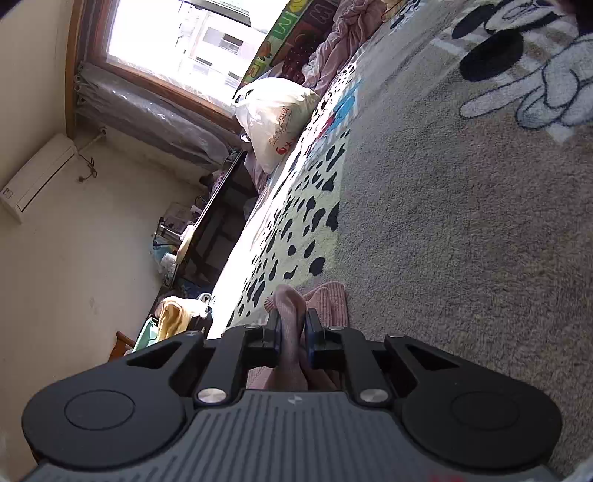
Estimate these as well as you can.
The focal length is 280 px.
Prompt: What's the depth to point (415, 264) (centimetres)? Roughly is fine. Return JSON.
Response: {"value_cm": 13}

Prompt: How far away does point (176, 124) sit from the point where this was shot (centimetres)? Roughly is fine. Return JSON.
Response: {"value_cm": 168}

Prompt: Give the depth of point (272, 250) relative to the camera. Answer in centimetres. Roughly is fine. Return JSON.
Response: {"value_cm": 40}

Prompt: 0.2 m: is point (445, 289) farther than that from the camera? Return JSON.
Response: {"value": false}

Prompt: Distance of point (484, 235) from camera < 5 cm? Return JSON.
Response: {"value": false}

